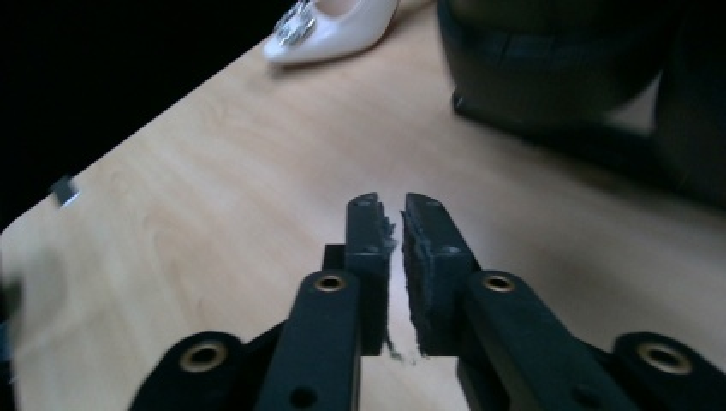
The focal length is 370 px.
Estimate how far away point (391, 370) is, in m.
0.190
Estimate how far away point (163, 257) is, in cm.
28.7
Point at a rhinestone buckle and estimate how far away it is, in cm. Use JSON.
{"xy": [293, 28], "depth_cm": 37.1}
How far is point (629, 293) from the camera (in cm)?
18.0
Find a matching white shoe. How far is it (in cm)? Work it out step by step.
Location: (329, 29)
Endpoints: (274, 32), (384, 32)
Size in pixels = 384 - 274 = 110 px
Actual size ≈ 11.3 cm
Depth = focal length · actual size / size in pixels = 370 · 11.3 / 110 = 38.0 cm
